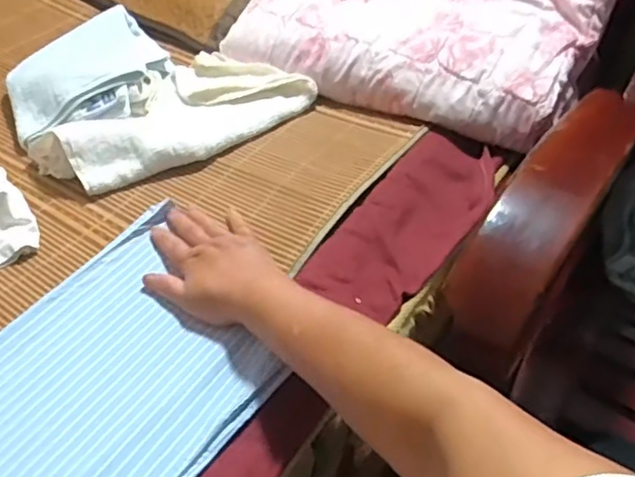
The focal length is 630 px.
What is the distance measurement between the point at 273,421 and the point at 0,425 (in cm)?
22.4

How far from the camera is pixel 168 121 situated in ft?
2.49

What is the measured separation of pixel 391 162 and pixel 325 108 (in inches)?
6.25

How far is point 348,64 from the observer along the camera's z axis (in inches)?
31.79

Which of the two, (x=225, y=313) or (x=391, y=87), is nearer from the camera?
(x=225, y=313)

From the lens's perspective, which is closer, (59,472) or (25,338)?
(59,472)

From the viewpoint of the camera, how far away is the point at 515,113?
74.7 cm

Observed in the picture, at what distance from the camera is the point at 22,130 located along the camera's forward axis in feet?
2.51

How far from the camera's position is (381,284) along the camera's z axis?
61.6 cm

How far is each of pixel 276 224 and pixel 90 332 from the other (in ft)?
0.70

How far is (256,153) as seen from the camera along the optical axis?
2.497ft

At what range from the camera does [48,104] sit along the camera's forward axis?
76.6 cm

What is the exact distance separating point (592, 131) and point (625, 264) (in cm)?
28.6

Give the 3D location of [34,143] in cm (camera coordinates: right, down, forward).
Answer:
(-34.9, -11.7, 74.6)

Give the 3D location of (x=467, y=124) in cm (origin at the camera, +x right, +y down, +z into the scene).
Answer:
(17.7, -13.7, 77.0)

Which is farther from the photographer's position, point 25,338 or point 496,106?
point 496,106

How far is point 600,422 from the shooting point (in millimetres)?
659

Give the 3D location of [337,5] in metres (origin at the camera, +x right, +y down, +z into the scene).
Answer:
(0.026, -0.323, 0.871)

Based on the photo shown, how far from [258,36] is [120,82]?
20.7cm

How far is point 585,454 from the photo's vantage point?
13.14 inches

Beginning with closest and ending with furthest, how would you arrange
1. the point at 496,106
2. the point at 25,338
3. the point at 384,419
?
the point at 384,419 < the point at 25,338 < the point at 496,106

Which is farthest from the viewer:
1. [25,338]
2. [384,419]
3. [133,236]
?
[133,236]

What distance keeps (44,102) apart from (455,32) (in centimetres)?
52.5
